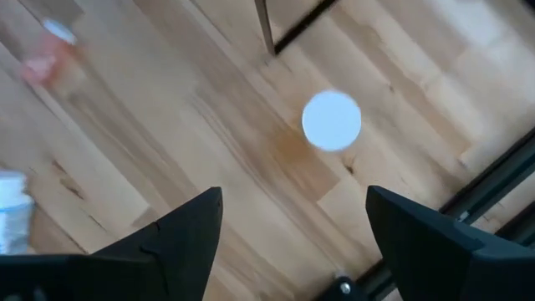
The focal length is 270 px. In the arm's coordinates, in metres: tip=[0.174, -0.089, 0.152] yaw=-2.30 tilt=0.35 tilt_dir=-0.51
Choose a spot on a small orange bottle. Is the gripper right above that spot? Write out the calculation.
Small orange bottle: pixel (42, 65)
Where the gripper would land: (297, 166)
Gap right in the image ≈ -0.269 m
Gap up in the image ≈ 0.106 m
Image right, in the arm's axes = (cos(yaw), sin(yaw)) = (cos(-2.30), sin(-2.30)) = (-0.666, -0.746)
Image up, in the arm's axes = (-sin(yaw), cos(yaw)) = (0.746, -0.666)
Move = gap right × image right + gap up × image up = -0.269 × (-0.666, -0.746) + 0.106 × (0.746, -0.666) = (0.258, 0.130) m
New position = tip + move = (0.174, -0.089) + (0.258, 0.130) = (0.432, 0.041) m
Distance to move = √(0.258² + 0.130²) = 0.289 m
Lined up (within 0.02 m)? 0.289 ≥ 0.02, so no
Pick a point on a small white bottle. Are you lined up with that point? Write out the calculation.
Small white bottle: pixel (15, 201)
Where the gripper would land: (297, 166)
Gap right in the image ≈ -0.280 m
Gap up in the image ≈ -0.035 m
Image right, in the arm's axes = (cos(yaw), sin(yaw)) = (cos(-2.30), sin(-2.30)) = (-0.666, -0.746)
Image up, in the arm's axes = (-sin(yaw), cos(yaw)) = (0.746, -0.666)
Move = gap right × image right + gap up × image up = -0.280 × (-0.666, -0.746) + (-0.035) × (0.746, -0.666) = (0.160, 0.232) m
New position = tip + move = (0.174, -0.089) + (0.160, 0.232) = (0.334, 0.143) m
Distance to move = √(0.160² + 0.232²) = 0.282 m
Lined up (within 0.02 m)? 0.282 ≥ 0.02, so no
